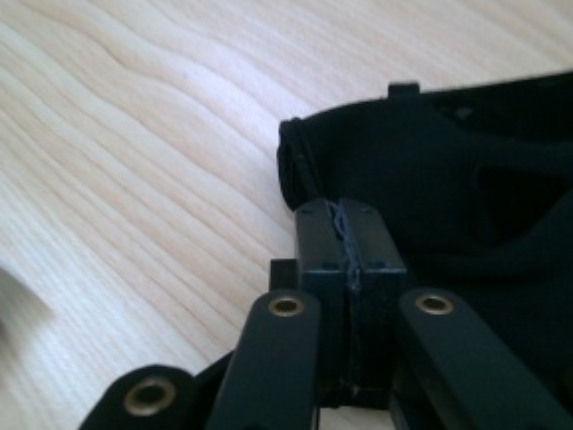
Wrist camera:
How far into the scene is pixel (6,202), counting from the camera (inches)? About 5.9 in.
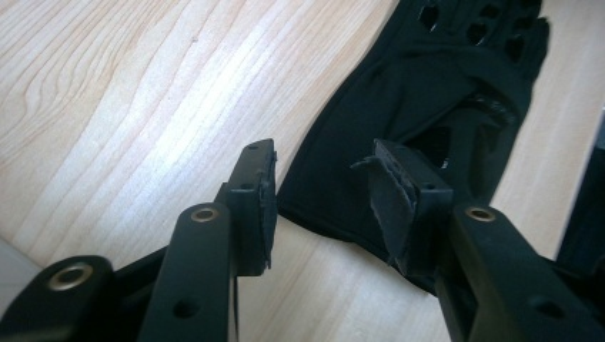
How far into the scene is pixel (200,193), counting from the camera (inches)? About 6.2 in.
